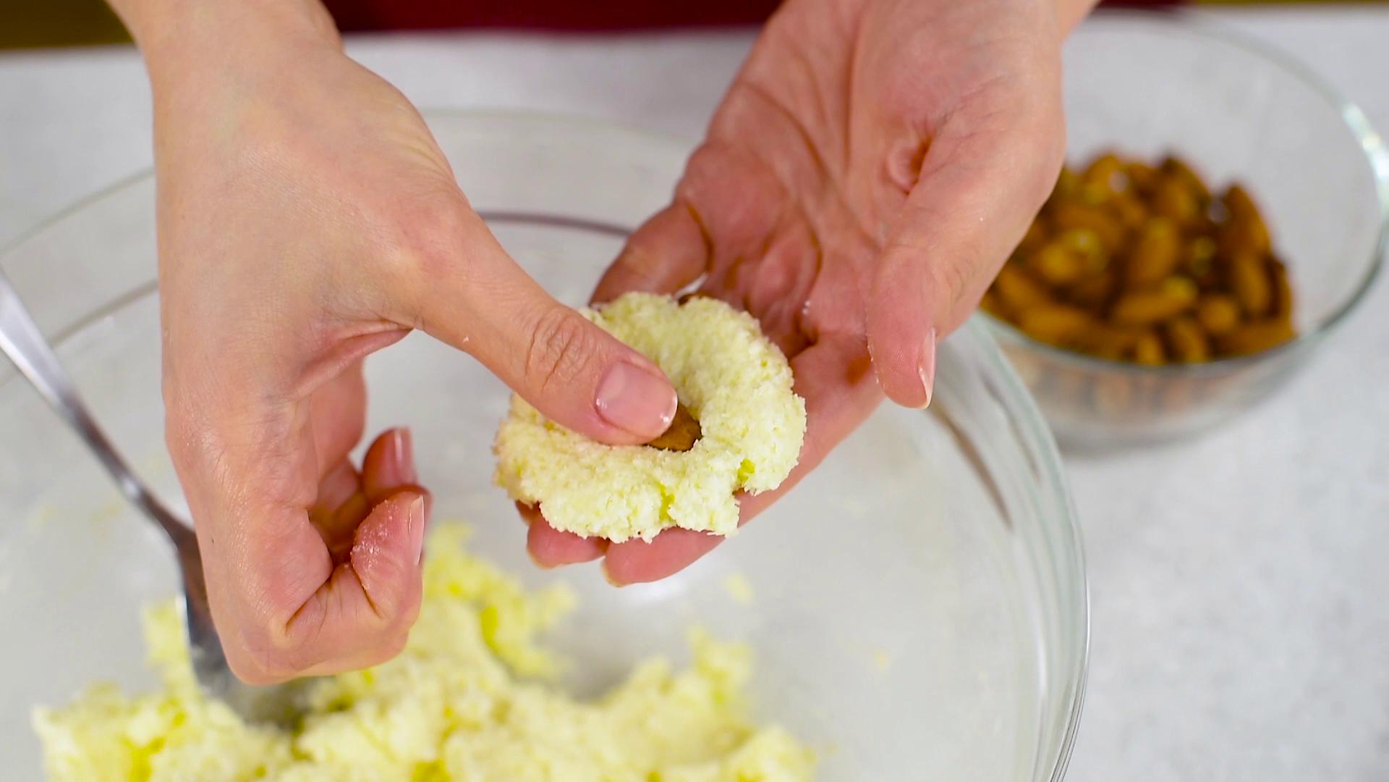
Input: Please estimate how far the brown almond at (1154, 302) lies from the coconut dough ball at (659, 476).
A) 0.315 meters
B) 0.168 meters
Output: B
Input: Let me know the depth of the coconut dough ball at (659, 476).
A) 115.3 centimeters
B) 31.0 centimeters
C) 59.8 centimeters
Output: B
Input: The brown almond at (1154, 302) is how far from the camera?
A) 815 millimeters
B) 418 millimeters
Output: B
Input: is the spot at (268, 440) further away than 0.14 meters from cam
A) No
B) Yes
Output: B
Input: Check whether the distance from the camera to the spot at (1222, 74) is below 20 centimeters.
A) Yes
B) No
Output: B
